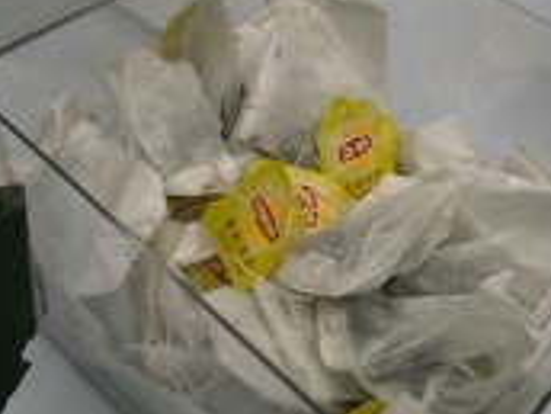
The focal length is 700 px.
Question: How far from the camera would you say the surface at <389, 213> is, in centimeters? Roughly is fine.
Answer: About 19cm

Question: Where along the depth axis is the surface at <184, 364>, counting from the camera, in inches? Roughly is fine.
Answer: About 7in

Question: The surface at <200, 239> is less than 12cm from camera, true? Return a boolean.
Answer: False

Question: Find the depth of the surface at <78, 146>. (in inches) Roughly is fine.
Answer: About 8in

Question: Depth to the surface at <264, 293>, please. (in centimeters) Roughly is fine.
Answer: About 19cm

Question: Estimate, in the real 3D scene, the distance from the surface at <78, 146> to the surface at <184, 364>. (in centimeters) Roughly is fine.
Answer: About 8cm

